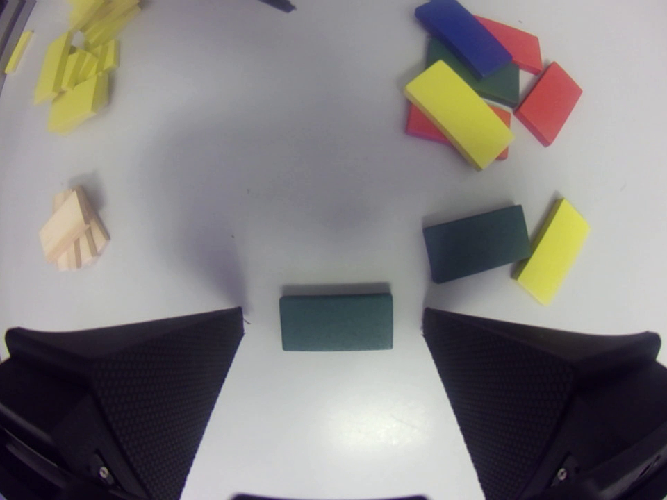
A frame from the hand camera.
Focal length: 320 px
**Which way should the yellow brick located at column 440, row 92 slide to reach the farther side edge of the photo, right or left?**
left

**In the camera image, is it false that the dark green domino brick located at column 329, row 321 isn't on the yellow brick located at column 440, row 92's left?**
yes

